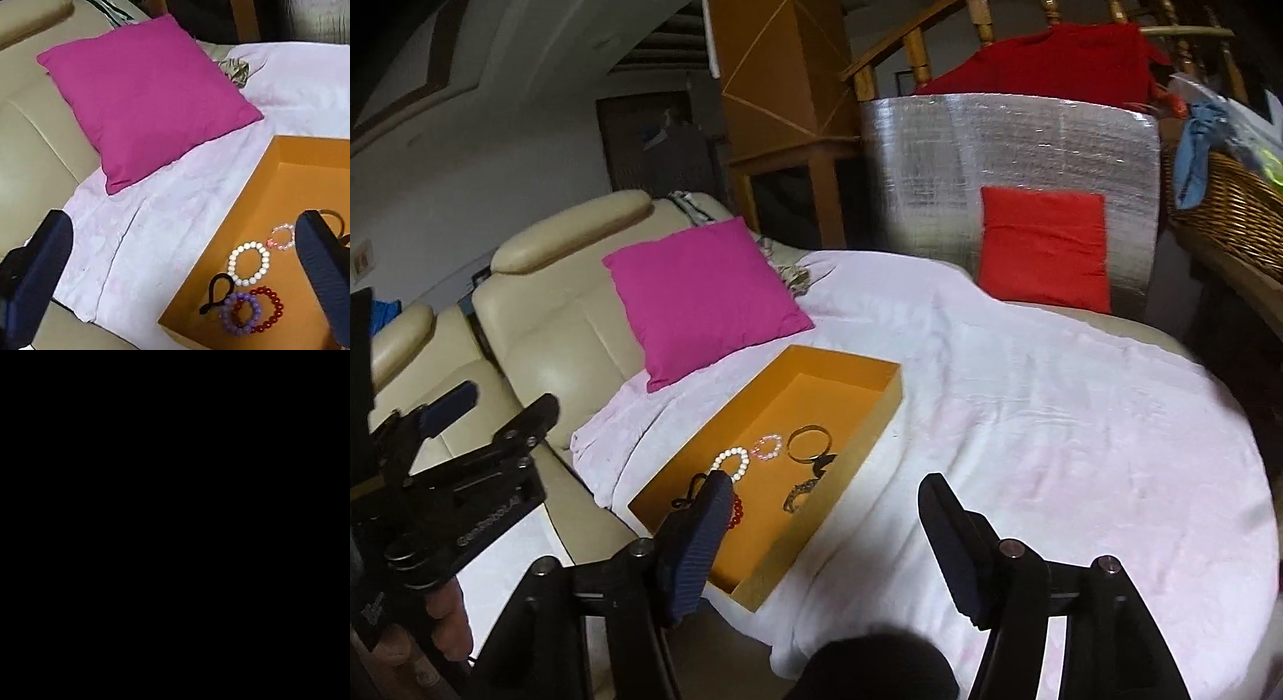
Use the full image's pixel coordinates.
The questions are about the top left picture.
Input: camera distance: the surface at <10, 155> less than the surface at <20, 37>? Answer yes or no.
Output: yes
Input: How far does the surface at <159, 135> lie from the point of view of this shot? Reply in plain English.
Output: The picture puts the surface at <159, 135> at a depth of 68.4 cm.
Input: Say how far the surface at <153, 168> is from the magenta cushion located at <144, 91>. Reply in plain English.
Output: In the real scene, the surface at <153, 168> and the magenta cushion located at <144, 91> are separated by 16.3 cm, point to point.
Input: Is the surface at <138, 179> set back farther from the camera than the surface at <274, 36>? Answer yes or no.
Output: no
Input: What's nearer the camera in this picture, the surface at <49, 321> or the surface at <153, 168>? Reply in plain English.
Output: Of the surface at <153, 168> and the surface at <49, 321>, the one nearer the lens is the surface at <49, 321>.
